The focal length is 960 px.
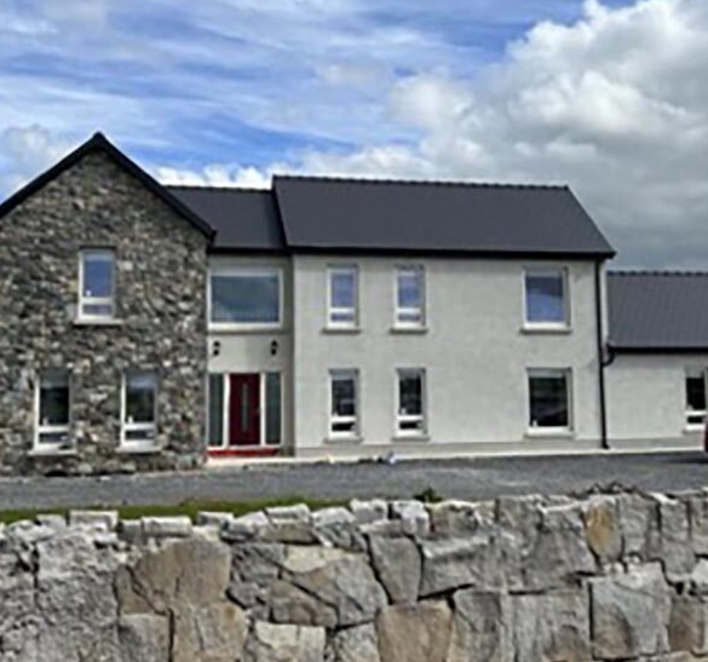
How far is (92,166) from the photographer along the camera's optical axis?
78.6 feet

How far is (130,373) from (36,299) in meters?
2.86

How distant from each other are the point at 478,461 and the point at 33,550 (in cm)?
2171

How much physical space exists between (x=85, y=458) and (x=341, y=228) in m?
9.68

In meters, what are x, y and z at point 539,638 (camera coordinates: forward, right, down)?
(4.21, 0.81, 1.34)

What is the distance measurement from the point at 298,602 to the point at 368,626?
32 cm

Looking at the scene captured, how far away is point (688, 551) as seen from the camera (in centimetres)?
447

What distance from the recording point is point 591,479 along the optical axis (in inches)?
758

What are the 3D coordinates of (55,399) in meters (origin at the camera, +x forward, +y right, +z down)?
(23.42, -7.28, 1.68)

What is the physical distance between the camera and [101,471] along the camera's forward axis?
2296 cm

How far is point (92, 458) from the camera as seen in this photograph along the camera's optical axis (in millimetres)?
23059

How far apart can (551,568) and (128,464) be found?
20.1 m

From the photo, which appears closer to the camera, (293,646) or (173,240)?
(293,646)

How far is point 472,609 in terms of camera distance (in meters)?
4.11

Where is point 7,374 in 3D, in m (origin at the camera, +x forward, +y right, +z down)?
(23.04, -8.29, 1.04)

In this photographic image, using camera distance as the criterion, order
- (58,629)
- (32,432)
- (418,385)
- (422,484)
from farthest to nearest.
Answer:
(418,385)
(32,432)
(422,484)
(58,629)

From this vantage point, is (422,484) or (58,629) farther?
(422,484)

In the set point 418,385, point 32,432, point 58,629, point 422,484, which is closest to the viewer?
point 58,629

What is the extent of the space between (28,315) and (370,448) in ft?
31.4

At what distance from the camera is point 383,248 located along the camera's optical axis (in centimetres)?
2699

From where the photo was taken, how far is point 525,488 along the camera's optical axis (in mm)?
17655

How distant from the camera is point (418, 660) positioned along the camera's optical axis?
4.02 meters

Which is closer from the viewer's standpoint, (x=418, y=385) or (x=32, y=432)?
(x=32, y=432)
